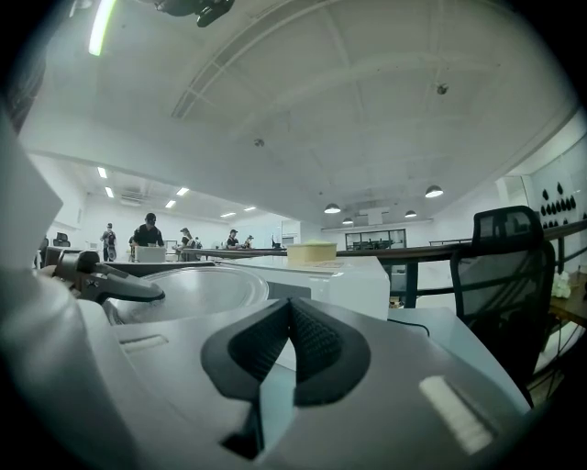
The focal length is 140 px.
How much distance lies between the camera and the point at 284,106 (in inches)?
79.28

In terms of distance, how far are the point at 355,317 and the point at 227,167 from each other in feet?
11.348

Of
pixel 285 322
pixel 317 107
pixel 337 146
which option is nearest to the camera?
pixel 285 322

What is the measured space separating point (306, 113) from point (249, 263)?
293.9cm

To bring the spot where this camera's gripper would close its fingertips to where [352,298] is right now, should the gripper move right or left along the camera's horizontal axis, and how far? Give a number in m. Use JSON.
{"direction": "right", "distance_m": 0.097}

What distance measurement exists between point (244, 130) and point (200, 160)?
109.9cm

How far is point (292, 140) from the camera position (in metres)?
2.717

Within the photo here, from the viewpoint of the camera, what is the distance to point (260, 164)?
309.3 centimetres

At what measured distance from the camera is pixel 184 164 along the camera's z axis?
2314 mm

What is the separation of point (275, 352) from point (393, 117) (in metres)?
3.428

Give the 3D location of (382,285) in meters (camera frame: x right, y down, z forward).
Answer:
(0.126, 0.076, 0.167)

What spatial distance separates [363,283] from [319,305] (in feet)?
0.406

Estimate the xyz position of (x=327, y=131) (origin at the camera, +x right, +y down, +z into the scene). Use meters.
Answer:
(0.751, -2.070, 2.486)

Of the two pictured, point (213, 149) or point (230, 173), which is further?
point (230, 173)

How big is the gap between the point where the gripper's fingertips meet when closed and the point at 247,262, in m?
0.322

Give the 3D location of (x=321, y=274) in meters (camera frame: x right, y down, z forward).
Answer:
(0.055, 0.079, 0.248)

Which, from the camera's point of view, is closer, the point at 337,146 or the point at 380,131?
the point at 380,131

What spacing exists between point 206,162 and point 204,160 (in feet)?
0.244

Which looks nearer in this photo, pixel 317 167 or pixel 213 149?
pixel 213 149

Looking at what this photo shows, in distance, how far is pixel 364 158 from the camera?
2.987 m

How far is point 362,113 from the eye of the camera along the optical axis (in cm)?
195.8

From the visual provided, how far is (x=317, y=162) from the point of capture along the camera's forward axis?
3303 mm

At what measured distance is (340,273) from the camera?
0.220 metres

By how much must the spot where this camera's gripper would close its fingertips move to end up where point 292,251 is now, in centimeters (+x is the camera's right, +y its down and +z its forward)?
(0.8, 1.2, 32.4)

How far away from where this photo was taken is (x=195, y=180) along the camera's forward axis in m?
2.683

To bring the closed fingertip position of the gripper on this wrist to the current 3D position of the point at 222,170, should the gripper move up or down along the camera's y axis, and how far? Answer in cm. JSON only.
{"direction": "up", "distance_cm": 143.0}

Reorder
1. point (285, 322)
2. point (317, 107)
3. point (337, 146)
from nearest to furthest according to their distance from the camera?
point (285, 322) → point (317, 107) → point (337, 146)
